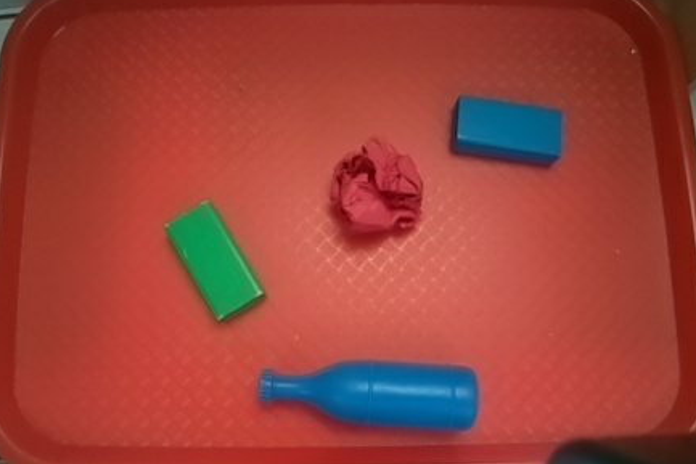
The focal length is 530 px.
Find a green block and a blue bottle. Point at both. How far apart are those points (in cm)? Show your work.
Green block: at (216, 259), depth: about 27.9 cm
Blue bottle: at (378, 394), depth: about 25.9 cm
Offset across the image: about 10.8 cm
Depth offset = 27.9 - 25.9 = 2.0 cm
Total distance = sqrt(offset across the image^2 + depth offset^2) = sqrt(10.8^2 + 2.0^2) = 11.0 cm
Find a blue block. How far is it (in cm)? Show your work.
Location: (510, 129)
Edges: (454, 123), (563, 139)
Size in pixels = sqrt((563 - 454)^2 + (139 - 123)^2) = 110 px
Real size: about 6.3 cm
Depth = focal length * real size / size in pixels = 530 * 6.3 / 110 = 30.4 cm
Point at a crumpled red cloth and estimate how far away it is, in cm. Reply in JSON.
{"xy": [378, 185], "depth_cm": 26.1}
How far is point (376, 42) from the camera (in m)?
0.304
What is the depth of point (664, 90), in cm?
29.7
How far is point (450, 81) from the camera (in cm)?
30.2
